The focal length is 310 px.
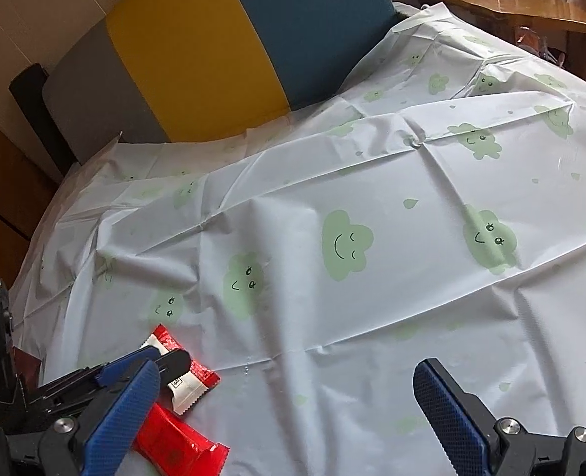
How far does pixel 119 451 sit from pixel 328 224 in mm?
239

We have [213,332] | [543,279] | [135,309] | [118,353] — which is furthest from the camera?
[135,309]

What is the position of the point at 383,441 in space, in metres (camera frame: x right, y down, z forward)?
(0.058, 0.126, 0.155)

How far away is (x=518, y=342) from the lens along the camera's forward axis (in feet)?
0.516

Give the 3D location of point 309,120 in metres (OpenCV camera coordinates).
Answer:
(0.036, -0.256, 0.628)

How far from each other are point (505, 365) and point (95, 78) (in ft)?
3.593

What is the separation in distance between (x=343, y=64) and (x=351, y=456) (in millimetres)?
834

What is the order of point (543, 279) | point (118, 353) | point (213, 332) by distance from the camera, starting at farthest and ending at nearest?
point (118, 353)
point (213, 332)
point (543, 279)

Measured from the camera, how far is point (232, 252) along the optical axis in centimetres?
29.4

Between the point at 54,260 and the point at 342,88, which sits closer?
the point at 54,260

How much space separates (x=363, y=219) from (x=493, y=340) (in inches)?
5.85

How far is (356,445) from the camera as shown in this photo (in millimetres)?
160

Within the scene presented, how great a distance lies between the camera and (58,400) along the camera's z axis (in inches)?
5.68

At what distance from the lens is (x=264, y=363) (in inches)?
8.51

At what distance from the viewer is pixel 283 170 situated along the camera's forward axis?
33.6 cm

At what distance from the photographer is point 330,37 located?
672mm

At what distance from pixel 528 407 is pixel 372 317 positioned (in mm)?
134

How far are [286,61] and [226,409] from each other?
0.795 meters

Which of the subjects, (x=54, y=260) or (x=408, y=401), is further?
(x=54, y=260)

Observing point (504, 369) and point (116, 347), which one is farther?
point (116, 347)

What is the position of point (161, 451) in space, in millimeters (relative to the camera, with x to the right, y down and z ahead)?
(-104, 165, 180)

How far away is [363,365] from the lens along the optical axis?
19.2 centimetres

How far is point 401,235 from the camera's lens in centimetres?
24.1
